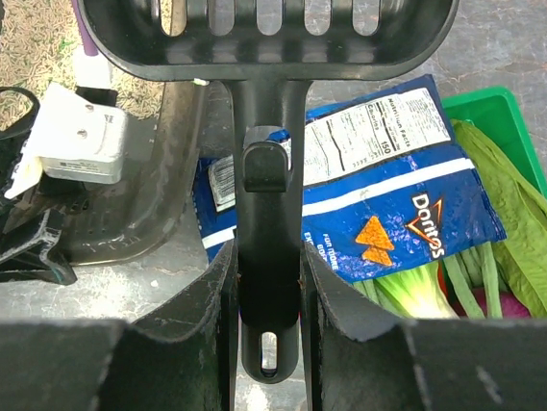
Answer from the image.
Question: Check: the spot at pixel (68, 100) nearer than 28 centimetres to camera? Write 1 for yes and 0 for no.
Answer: 1

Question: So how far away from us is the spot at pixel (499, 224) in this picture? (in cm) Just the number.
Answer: 34.7

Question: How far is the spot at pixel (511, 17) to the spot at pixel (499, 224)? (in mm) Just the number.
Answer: 324

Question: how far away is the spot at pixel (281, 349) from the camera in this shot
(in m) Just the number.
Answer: 0.134

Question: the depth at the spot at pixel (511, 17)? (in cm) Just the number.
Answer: 49.4

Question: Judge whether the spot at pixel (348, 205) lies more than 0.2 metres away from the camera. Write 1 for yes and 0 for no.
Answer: 1

